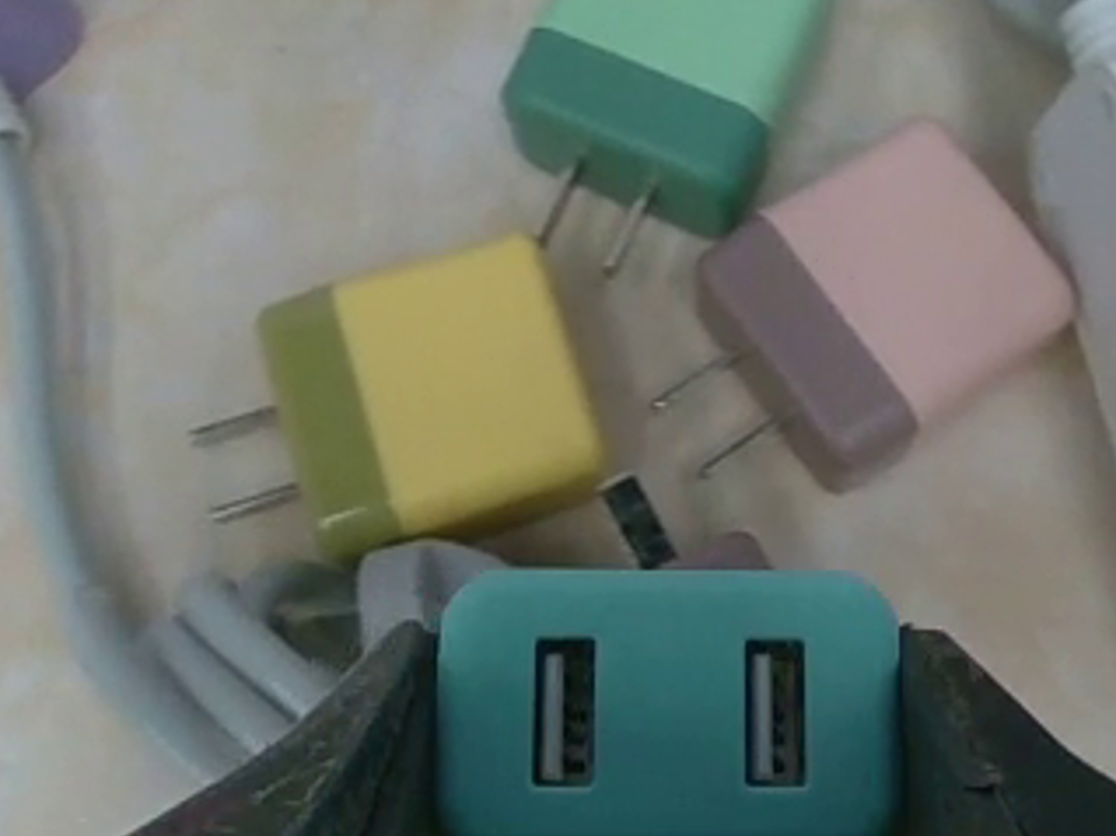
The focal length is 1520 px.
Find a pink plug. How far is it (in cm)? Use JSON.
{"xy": [879, 288], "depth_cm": 22.6}
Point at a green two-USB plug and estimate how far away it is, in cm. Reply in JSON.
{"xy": [662, 701], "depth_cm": 12.6}
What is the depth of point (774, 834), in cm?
12.4
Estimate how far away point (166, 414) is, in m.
0.252
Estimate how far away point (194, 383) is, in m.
0.254
